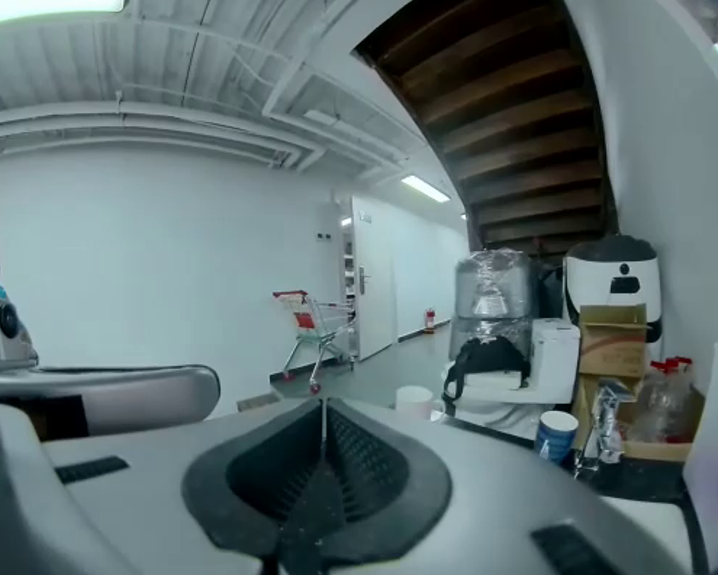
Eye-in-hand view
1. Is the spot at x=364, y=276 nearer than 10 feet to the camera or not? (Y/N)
Y
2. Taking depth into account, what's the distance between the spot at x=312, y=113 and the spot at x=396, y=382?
around 8.0 feet
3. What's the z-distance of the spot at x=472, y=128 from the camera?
around 4.5 feet
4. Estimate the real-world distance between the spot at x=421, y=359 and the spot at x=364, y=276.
around 4.0 feet
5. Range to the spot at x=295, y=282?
around 7.0 feet
